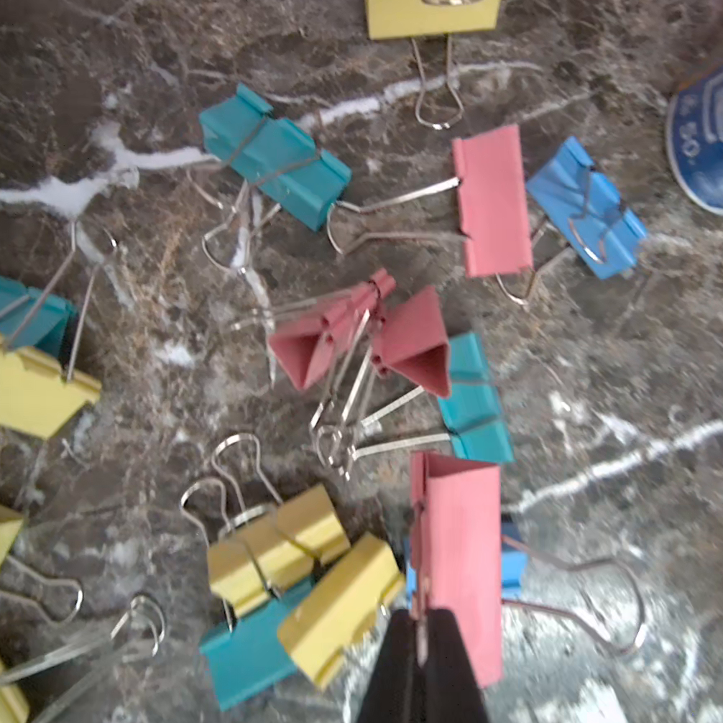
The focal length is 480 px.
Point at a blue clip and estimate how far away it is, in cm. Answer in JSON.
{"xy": [574, 192], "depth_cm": 18.7}
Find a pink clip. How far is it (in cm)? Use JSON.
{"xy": [488, 159], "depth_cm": 18.8}
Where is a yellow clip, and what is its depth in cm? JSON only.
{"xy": [330, 623], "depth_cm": 18.1}
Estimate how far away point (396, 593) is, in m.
0.206
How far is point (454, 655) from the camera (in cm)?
7.4
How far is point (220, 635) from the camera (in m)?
0.195
